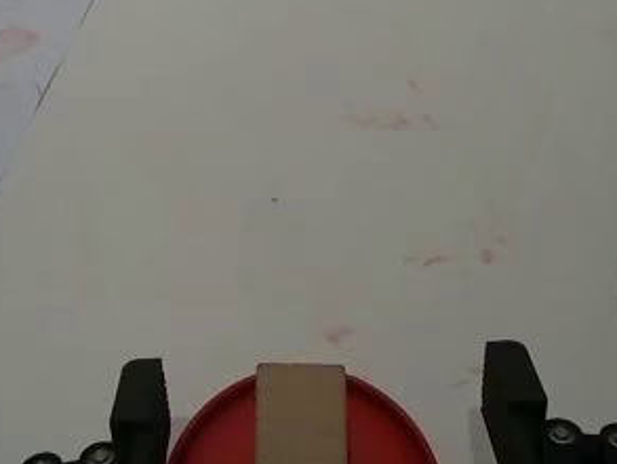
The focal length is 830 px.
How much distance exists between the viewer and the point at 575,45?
28.8 centimetres

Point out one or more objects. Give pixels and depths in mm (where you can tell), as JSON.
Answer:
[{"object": "white counter", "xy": [580, 81], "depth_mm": 279}, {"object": "stamp", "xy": [304, 456]}]

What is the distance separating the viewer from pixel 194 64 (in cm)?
27.3

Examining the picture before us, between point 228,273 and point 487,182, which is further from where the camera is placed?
point 487,182

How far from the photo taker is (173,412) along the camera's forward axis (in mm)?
206

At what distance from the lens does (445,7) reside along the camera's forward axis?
29.5cm

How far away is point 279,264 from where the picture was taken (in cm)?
23.2

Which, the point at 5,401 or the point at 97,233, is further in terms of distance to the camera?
the point at 97,233

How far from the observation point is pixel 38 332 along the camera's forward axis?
0.216 meters

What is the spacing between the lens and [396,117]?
0.869 ft

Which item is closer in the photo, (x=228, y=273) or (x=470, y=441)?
(x=470, y=441)

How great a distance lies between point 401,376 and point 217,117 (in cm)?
10.1

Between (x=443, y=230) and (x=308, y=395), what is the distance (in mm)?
78

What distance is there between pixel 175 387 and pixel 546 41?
176 millimetres

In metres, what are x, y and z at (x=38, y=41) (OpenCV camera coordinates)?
(-0.091, -0.064, 0.274)

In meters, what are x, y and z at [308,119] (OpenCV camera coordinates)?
(0.000, -0.036, 0.262)

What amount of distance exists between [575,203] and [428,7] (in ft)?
0.306

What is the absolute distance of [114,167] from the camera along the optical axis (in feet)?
0.811
